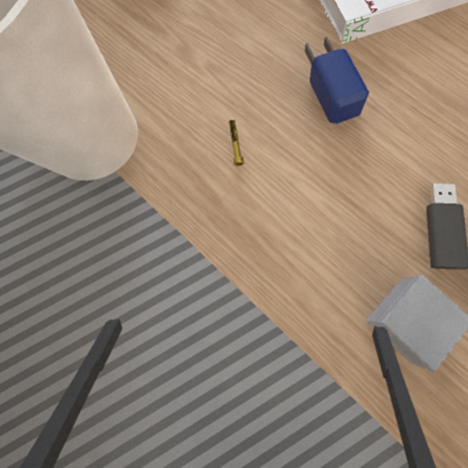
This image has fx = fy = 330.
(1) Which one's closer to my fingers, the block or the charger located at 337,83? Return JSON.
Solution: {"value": "block"}
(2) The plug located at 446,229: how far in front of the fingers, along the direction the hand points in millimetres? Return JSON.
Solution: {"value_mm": 59}
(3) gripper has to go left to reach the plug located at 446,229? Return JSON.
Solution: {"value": false}
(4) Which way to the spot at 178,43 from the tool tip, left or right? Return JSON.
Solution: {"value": "left"}
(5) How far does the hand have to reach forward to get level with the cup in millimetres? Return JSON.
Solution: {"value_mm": 36}
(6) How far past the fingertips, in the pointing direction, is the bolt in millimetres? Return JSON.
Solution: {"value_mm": 101}
